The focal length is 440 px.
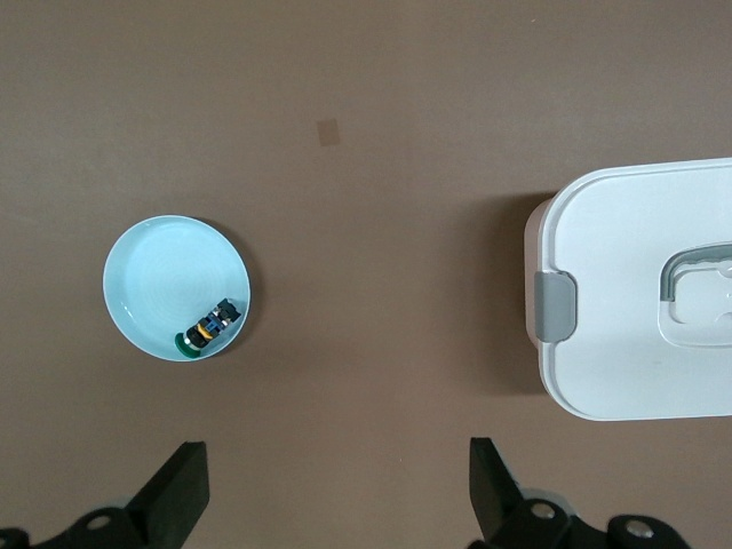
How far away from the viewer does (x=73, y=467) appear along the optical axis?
0.618 m

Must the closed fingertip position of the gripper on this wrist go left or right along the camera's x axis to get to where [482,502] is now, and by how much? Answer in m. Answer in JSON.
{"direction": "right", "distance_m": 0.044}

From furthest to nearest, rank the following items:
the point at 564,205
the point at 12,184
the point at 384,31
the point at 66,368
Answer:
the point at 66,368
the point at 12,184
the point at 384,31
the point at 564,205

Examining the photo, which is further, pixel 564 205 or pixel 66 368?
pixel 66 368

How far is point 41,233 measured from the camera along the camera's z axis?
1.853 feet

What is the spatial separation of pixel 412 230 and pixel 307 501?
40.0 centimetres

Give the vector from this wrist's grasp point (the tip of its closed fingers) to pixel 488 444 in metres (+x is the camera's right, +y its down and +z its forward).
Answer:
(0.048, -0.010, -0.023)

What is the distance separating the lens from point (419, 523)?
0.611 m

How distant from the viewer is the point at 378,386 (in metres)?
0.580

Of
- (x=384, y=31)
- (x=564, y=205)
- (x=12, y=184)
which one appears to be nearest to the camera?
(x=564, y=205)

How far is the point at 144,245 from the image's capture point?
0.560m

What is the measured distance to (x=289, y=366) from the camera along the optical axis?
58.0cm

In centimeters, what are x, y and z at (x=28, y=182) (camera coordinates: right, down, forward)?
(-43.1, -12.3, 55.5)

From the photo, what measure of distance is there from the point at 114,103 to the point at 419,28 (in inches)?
14.77

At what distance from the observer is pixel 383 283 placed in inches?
21.93

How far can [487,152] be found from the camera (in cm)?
52.6

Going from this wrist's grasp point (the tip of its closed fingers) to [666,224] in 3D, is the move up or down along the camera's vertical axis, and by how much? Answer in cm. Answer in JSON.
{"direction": "up", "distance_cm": 11.1}

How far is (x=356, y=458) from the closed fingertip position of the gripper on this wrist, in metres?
0.470

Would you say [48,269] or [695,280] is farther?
[48,269]

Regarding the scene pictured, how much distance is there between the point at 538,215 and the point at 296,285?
29.5 cm

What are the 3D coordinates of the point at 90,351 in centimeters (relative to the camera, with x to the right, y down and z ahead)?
(-37.3, 9.7, 58.8)

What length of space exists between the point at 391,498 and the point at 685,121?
0.598m

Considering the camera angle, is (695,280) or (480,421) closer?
(695,280)

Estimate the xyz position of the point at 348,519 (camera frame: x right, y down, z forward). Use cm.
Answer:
(-3.0, 33.5, 61.5)

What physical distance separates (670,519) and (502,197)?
19.34 inches

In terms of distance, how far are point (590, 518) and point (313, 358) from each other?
434 millimetres

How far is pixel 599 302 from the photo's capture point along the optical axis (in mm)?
404
